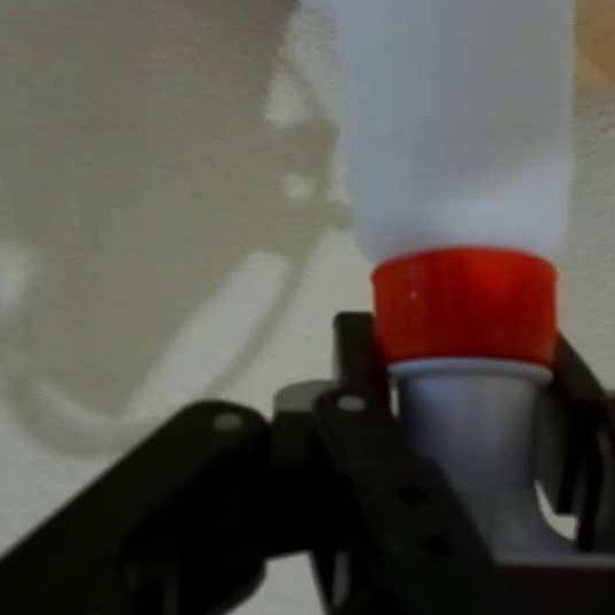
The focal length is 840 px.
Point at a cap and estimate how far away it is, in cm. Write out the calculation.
Pixel: (463, 296)
Endpoints: (375, 304), (554, 306)
Size in pixels = √((554 − 375)² + (306 − 304)²) = 179 px
Actual size ≈ 3.2 cm
Depth = focal length × actual size / size in pixels = 840 × 3.2 / 179 = 15.0 cm
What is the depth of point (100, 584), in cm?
8.8
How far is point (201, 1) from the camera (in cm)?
53.4
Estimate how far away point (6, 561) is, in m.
0.09
